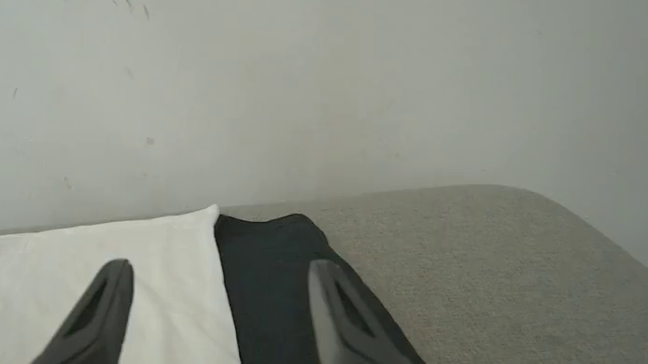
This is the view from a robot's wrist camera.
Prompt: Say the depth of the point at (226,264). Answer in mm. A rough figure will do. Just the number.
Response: 367

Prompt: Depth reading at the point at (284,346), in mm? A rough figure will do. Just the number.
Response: 287

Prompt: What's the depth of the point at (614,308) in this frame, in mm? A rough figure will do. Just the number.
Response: 364

